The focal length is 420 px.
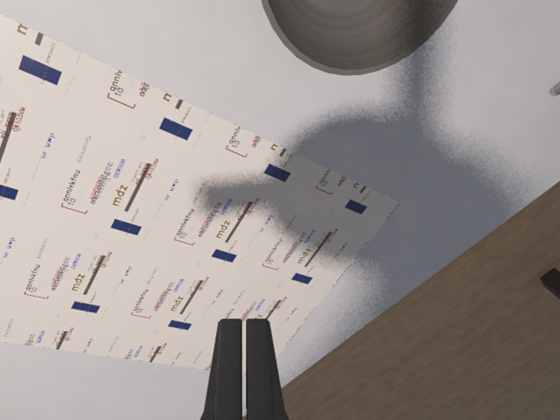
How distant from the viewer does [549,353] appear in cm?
234.5

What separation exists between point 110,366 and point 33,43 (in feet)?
0.807

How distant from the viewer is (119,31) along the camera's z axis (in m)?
0.201

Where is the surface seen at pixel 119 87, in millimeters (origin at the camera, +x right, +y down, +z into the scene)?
(-85, -65, 214)

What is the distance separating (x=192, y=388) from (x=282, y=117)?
0.855 ft

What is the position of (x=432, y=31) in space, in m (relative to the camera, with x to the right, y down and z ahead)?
(0.078, -0.092, 0.222)

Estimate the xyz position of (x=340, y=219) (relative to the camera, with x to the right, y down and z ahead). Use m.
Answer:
(0.045, 0.007, 0.317)

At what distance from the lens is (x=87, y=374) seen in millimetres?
323

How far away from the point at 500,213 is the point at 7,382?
42.0 cm

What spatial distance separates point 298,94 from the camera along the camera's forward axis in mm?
251

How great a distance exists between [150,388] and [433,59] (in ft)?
1.103

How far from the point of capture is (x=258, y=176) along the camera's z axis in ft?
0.895

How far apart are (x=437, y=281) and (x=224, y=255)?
5.010 ft

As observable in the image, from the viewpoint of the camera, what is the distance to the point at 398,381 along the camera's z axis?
79.25 inches

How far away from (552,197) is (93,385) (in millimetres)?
1709

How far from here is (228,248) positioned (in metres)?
0.298

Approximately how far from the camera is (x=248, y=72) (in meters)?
0.233

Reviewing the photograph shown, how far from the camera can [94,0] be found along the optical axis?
0.624ft
